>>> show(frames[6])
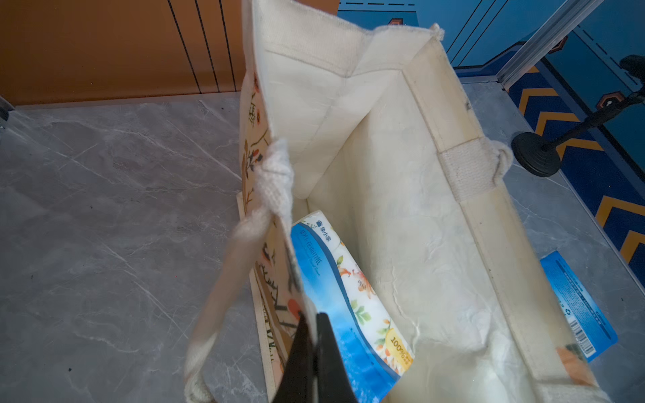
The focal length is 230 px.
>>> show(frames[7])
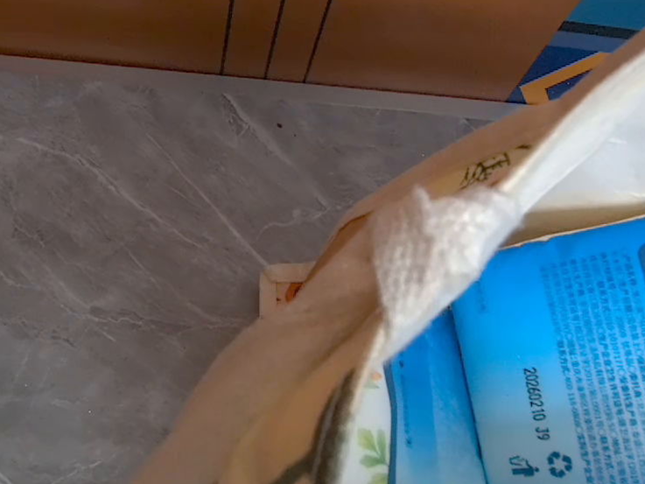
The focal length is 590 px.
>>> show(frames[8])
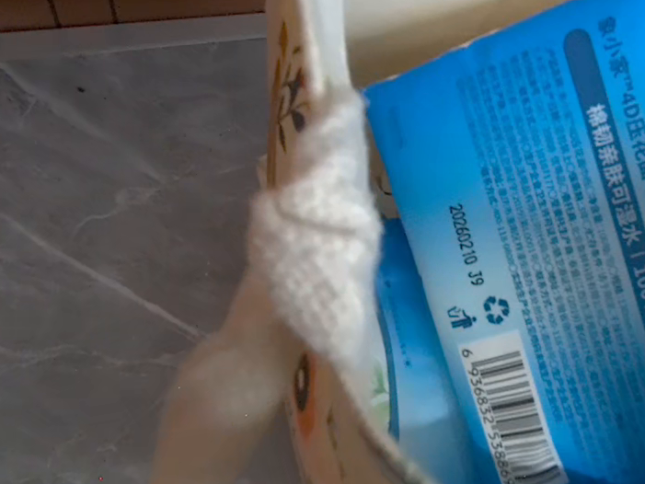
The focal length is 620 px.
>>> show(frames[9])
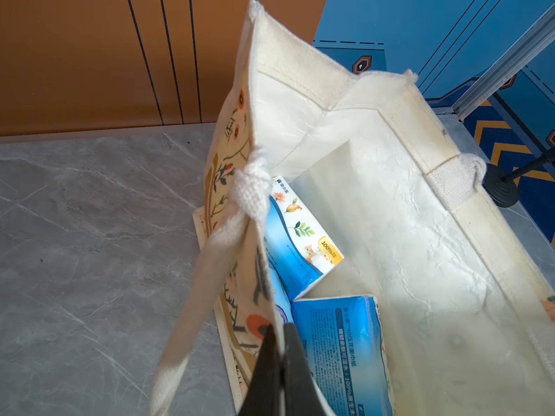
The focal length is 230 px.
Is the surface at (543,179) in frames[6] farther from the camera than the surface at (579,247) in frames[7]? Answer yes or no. yes
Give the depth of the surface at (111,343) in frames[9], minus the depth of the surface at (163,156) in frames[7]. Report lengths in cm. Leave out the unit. -13.0
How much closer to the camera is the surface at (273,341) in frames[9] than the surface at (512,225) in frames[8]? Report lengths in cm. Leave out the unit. 8.7
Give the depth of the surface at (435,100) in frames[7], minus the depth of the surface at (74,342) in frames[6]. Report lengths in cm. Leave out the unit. 24.3
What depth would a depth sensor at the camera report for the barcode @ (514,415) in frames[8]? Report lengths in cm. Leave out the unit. 17.6
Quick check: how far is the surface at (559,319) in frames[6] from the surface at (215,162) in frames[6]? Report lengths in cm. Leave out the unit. 45.5
